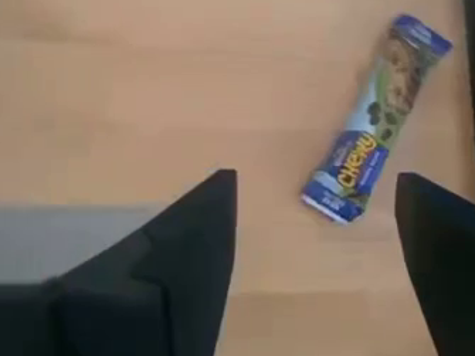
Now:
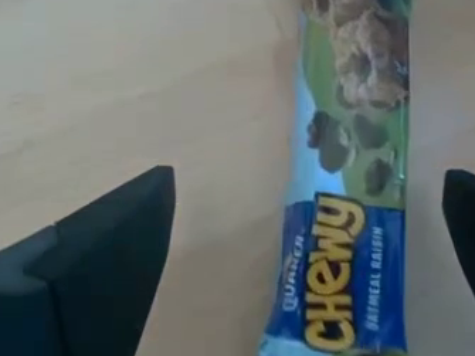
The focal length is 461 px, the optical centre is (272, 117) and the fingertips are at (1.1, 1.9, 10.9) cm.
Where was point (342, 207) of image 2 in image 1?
[369, 139]
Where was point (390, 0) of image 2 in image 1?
[420, 71]
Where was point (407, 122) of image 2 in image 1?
[405, 120]
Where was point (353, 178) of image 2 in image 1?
[378, 130]
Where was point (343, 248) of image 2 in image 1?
[364, 153]
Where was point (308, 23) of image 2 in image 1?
[384, 64]
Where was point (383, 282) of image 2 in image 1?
[372, 171]
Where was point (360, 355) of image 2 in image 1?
[352, 193]
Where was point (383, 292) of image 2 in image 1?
[371, 174]
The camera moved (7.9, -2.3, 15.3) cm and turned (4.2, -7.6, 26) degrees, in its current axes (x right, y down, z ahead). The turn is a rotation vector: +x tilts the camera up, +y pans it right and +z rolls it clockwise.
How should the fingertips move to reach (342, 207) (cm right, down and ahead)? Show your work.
Match in image 1: (369, 139)
Lens distortion: small
Corrected for the turn = (369, 139) rotated by (-4.2, 7.6, -26) degrees = (441, 113)
Disparity in x = 441 - 342 = 99 px
Pixels from centre = 441 - 272 = 169 px
Depth = (focal length * move right - pixels from centre * move ahead) / disparity = (461 * 7.9 - 169 * 15.3) / 99 = (3641.9 - 2585.7) / 99 = 1056.2 / 99 = 10.7 cm
Right of the camera = (x - centre x) * depth / focal length = (342 - 272) * 10.7 / 461 = 1.6 cm
Down from the camera = (y - centre y) * depth / focal length = (207 - 117) * 10.7 / 461 = 2.1 cm
Offset = (right, down, depth) - fingertips = (1.6, 2.1, 10.7) - (1.1, 1.9, 10.9) = (0.5, 0.2, -0.2) cm
Between the fingers? yes
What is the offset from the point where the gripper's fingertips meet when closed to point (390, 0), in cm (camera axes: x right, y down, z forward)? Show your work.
Match in image 1: (420, 71)
Lens distortion: small
Corrected for the turn = (420, 71) rotated by (-4.2, 7.6, -26) degrees = (457, 26)
Disparity in x = 457 - 390 = 67 px
Pixels from centre = 457 - 272 = 185 px
Depth = (focal length * move right - pixels from centre * move ahead) / disparity = (461 * 7.9 - 185 * 15.3) / 67 = (3641.9 - 2830.5) / 67 = 811.4 / 67 = 12.1 cm
Right of the camera = (x - centre x) * depth / focal length = (390 - 272) * 12.1 / 461 = 3.1 cm
Down from the camera = (y - centre y) * depth / focal length = (0 - 117) * 12.1 / 461 = -3.1 cm
Offset = (right, down, depth) - fingertips = (3.1, -3.1, 12.1) - (1.1, 1.9, 10.9) = (2.0, -5.0, 1.2) cm
Between the fingers? no
